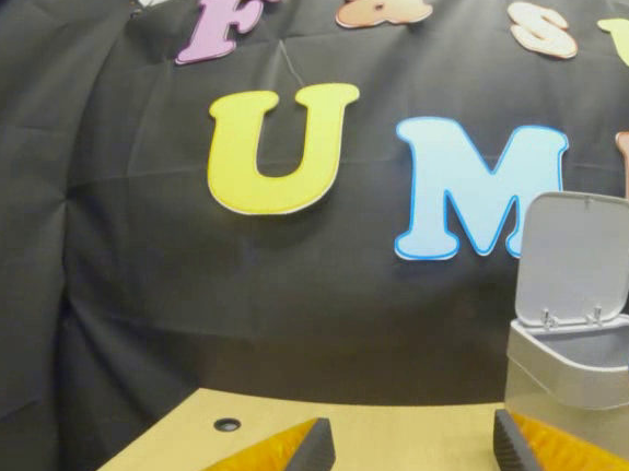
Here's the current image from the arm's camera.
### From where this photo was taken, how far away is pixel (x=357, y=91)?
It's about 30.1 inches away.

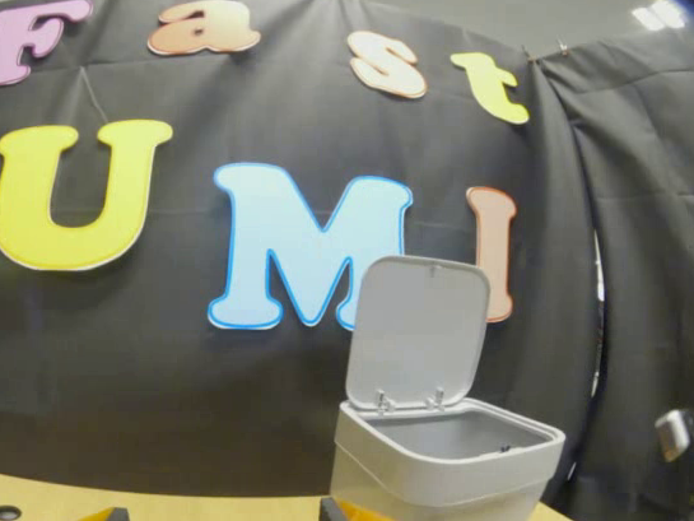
### From where this photo was taken, how far away is pixel (x=255, y=343)?
It's about 28.7 inches away.

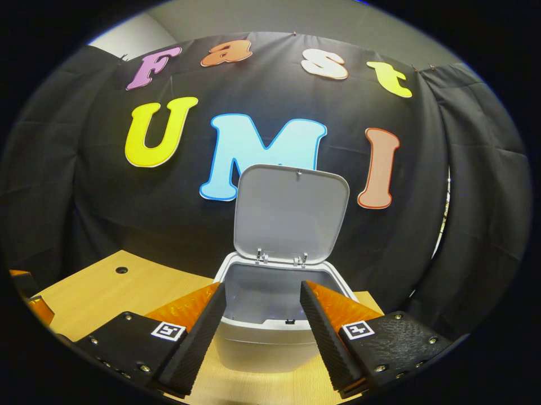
### From where this photo was taken, how far away is pixel (x=133, y=310)?
It's about 12.4 inches away.

